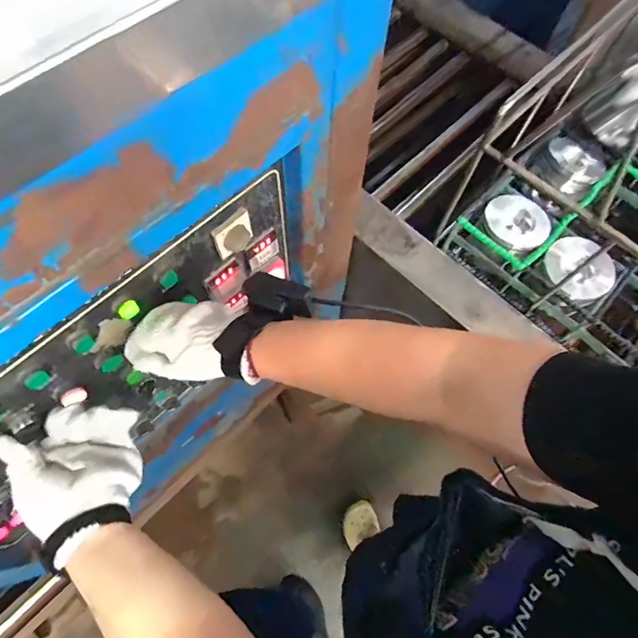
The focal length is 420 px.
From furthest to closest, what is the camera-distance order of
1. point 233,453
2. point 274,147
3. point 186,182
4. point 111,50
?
point 233,453, point 111,50, point 274,147, point 186,182

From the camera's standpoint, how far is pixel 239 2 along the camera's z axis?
0.728 meters

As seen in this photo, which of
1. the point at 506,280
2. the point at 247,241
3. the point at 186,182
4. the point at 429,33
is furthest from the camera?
the point at 429,33

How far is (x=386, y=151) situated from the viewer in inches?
45.31

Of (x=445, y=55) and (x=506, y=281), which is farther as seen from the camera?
(x=445, y=55)

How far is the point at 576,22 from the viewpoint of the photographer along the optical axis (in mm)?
933

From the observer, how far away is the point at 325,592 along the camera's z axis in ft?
3.798

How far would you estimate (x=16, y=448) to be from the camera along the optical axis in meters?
0.403

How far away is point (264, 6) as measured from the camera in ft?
2.401

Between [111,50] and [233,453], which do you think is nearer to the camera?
[111,50]

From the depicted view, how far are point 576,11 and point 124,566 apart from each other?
4.186 ft

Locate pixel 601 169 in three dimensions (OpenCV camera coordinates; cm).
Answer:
(52.4, -27.7, 77.5)

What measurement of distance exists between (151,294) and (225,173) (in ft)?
0.502

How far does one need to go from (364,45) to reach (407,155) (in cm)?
78.4

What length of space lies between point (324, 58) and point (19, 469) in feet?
1.549

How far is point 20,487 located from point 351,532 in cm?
100.4

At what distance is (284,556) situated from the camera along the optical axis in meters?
1.182

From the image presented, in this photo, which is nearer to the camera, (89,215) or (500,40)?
(89,215)

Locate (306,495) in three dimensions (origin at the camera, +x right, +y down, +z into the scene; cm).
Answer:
(-3.7, 52.0, 123.1)

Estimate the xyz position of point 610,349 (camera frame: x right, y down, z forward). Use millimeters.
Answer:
(457, 48, 655)

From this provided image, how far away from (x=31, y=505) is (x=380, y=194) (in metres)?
0.788

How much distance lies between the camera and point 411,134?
1.116 meters

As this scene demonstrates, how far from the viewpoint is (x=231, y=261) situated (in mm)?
506
